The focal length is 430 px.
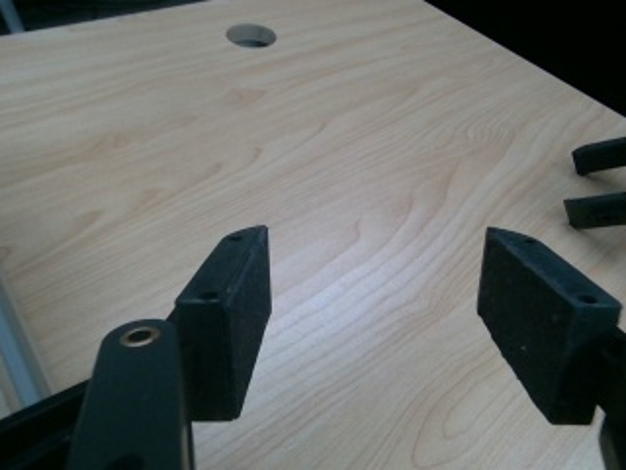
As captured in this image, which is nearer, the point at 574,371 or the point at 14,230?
the point at 574,371

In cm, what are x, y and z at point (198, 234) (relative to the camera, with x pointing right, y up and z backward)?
(-7.0, 0.1, -26.5)

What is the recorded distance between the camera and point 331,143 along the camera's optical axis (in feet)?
1.094

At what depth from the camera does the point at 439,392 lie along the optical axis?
0.217m

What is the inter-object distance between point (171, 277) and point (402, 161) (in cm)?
19.0

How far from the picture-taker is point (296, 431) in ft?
0.653

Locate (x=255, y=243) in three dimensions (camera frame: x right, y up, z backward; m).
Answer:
(-0.013, -0.002, -0.094)

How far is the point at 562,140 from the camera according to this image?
37.3 centimetres

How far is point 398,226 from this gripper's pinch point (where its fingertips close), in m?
0.179

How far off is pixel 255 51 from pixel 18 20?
4.258 feet

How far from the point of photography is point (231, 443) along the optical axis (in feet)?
0.635

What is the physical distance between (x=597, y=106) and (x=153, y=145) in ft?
1.398

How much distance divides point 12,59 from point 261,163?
0.231m

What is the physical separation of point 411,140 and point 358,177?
6.9 centimetres

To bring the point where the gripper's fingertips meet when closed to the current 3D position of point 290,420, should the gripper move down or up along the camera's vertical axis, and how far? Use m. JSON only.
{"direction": "down", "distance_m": 0.080}

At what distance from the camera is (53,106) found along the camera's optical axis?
326 millimetres

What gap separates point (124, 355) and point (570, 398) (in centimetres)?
7.4

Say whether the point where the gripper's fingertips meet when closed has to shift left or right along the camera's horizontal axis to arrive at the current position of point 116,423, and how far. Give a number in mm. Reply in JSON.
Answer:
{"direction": "left", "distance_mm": 39}

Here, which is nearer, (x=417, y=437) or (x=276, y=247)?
(x=417, y=437)

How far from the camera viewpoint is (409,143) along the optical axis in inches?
13.55

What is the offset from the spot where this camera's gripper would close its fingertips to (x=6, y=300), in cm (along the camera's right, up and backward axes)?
(-10.9, -1.2, -2.1)

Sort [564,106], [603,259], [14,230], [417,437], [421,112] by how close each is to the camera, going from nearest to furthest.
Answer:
[417,437]
[14,230]
[603,259]
[421,112]
[564,106]

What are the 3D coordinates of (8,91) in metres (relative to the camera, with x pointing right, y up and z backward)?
(-0.230, 0.109, -0.331)

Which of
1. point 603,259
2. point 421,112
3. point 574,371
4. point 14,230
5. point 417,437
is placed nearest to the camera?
point 574,371

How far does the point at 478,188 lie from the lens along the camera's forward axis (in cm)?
31.9

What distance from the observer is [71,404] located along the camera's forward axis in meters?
0.066

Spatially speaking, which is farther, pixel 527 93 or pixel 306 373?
pixel 527 93
